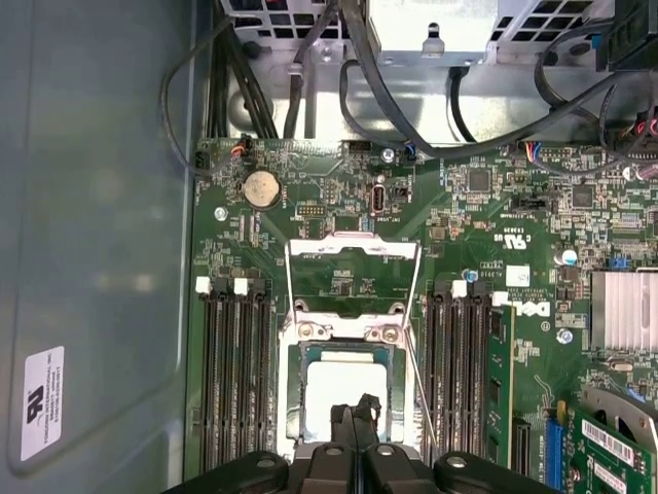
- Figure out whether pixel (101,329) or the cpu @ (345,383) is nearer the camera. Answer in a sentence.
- Pretty sure it's pixel (101,329).
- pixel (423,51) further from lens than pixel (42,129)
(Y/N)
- Y
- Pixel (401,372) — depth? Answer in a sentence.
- It's roughly 22.7cm from the lens.
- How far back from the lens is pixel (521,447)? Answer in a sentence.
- It's roughly 21.8cm from the lens.
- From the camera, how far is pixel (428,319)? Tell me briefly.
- 22.7cm or so.
